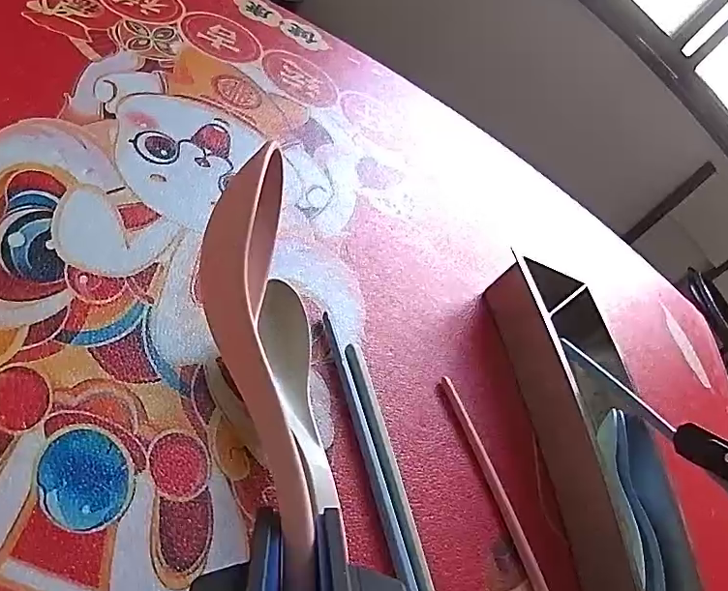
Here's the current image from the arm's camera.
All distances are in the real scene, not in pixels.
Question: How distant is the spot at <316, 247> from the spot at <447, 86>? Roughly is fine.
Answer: around 1101 mm

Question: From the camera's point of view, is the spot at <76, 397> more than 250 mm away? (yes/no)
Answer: no

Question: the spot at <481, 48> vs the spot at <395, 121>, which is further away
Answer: the spot at <481, 48>

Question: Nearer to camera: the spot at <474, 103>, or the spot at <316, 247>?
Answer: the spot at <316, 247>

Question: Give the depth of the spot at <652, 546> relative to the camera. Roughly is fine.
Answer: around 326 mm

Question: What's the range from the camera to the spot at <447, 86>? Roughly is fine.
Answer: around 1310 mm

